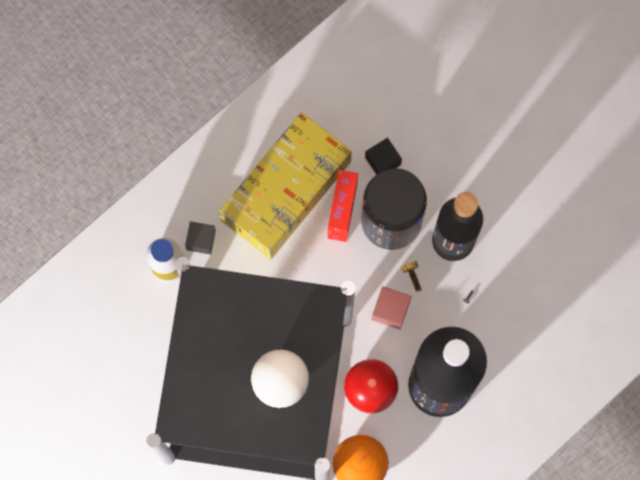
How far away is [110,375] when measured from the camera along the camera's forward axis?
2.56 metres

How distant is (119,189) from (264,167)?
95.0cm

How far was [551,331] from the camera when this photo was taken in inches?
101.19

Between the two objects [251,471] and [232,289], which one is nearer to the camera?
[232,289]

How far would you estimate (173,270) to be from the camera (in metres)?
2.52

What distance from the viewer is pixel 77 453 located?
2535 millimetres

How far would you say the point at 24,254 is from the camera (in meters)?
3.43

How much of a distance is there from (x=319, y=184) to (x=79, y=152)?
1.03 metres

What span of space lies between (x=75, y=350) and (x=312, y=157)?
1.380 ft

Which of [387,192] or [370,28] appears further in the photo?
[370,28]

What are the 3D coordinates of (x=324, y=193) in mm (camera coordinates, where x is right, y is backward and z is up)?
(6, -2601, 65)

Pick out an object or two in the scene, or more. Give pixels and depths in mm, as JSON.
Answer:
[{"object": "ball", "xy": [280, 378], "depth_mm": 2239}, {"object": "bottle", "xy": [164, 259], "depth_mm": 2477}]

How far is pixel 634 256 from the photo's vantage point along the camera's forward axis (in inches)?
102.05

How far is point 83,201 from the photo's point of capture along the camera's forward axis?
3.45 m

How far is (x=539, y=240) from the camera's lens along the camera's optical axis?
2.60 metres

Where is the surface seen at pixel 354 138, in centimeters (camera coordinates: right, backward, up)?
(4.9, -262.7, 14.3)

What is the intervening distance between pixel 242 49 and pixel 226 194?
94.6 centimetres
